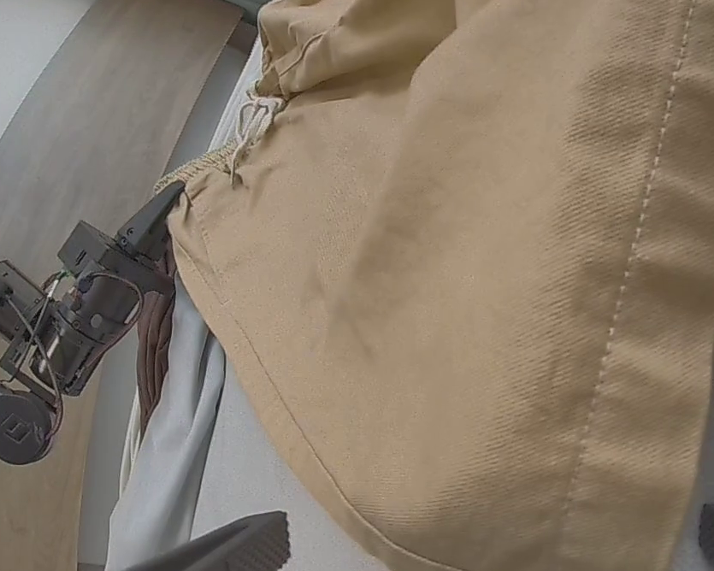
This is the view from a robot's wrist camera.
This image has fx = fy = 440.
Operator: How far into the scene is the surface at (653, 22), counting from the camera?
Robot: 2 in
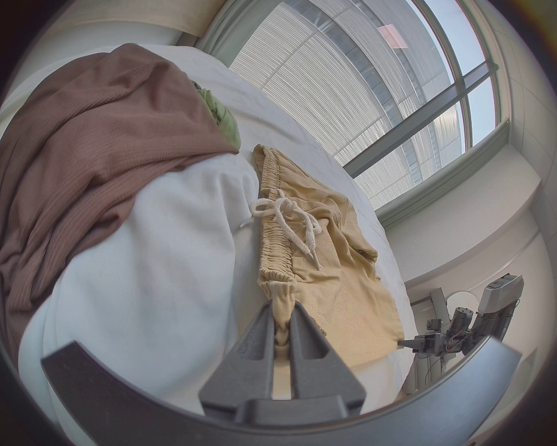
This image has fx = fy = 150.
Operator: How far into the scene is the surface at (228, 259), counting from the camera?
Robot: 5 in
